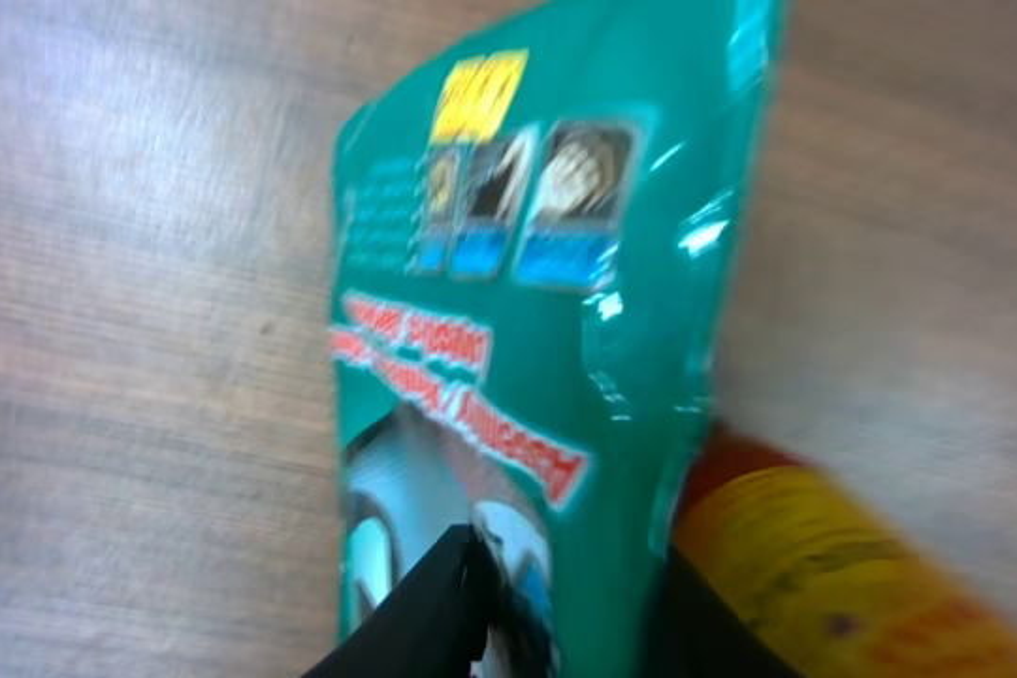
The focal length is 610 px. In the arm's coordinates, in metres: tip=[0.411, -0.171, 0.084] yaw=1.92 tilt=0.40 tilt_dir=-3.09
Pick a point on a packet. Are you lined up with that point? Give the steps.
Packet: pixel (543, 166)
Going straight down, the gripper lands at: (553, 556)
Gap right in the picture ≈ -0.002 m
Gap up in the picture ≈ 0.059 m
Picture right, in the arm's axes = (cos(yaw), sin(yaw)) = (cos(1.92), sin(1.92)) = (-0.342, 0.940)
Picture up, in the arm's axes = (-sin(yaw), cos(yaw)) = (-0.940, -0.342)
Move = gap right × picture right + gap up × picture up = -0.002 × (-0.342, 0.940) + 0.059 × (-0.940, -0.342) = (-0.055, -0.022) m
Goal = tip + move = (0.411, -0.171) + (-0.055, -0.022) = (0.356, -0.193) m
Length of the move = √((-0.055)² + (-0.022)²) = 0.059 m
Lined up (within 0.02 m)? 0.059 ≥ 0.02, so no
